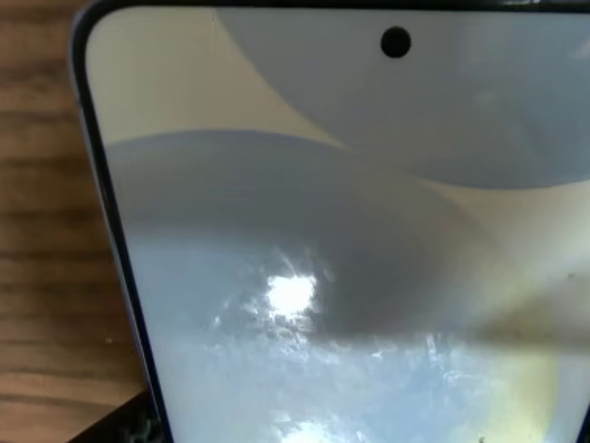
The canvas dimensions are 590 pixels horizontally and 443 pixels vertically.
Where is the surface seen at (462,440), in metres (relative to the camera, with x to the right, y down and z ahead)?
(0.029, 0.038, 0.083)

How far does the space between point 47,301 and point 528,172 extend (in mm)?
79

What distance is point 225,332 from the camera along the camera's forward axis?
0.08m

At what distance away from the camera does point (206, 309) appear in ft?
0.26

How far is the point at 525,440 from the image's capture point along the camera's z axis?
81mm

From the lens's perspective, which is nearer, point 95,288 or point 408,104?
point 408,104

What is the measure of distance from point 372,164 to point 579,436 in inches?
2.39

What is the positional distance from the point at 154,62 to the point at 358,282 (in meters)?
0.04

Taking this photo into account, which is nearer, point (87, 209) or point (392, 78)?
point (392, 78)

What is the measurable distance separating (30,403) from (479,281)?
8.8 centimetres

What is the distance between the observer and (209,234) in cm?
7.2

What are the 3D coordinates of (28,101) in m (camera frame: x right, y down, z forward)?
(-0.036, -0.016, 0.073)

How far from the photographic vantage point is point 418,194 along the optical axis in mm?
66

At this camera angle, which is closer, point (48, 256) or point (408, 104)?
point (408, 104)

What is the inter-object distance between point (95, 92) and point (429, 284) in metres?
0.05

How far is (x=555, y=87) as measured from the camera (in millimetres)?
58

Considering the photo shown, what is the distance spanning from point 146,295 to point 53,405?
4.2cm

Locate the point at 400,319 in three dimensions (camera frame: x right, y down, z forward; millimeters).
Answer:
(16, 15, 74)

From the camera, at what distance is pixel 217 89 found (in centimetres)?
6.4

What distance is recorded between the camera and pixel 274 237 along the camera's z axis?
0.234 ft

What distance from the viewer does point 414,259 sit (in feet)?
0.23
